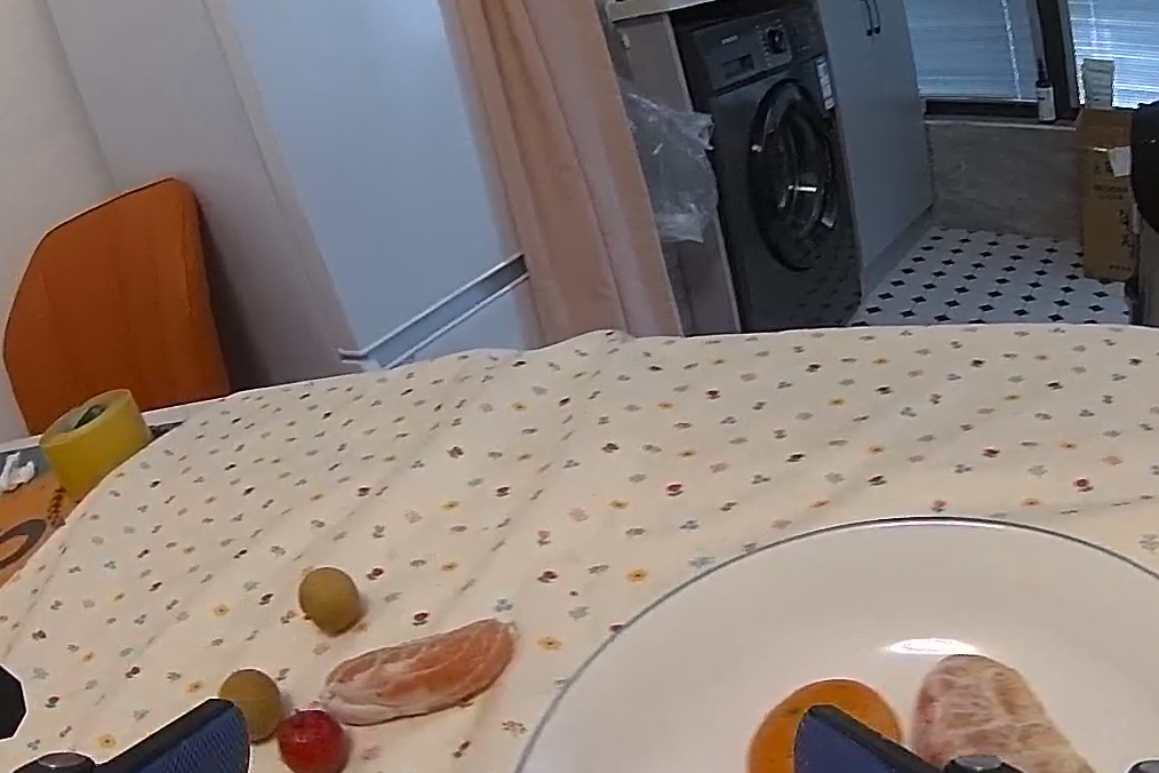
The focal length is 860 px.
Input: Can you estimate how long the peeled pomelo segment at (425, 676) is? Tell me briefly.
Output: It's 2.9 inches long.
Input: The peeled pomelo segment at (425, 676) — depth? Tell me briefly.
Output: The depth is 11.3 inches.
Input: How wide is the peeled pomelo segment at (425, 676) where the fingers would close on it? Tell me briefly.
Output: I'd say 1.0 inches.
